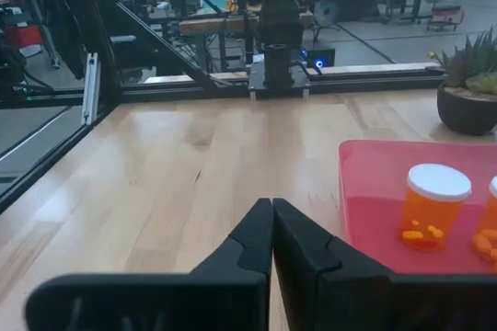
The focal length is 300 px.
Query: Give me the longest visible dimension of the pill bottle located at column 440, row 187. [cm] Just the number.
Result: 7.8
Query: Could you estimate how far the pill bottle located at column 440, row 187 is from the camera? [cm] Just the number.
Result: 23.6
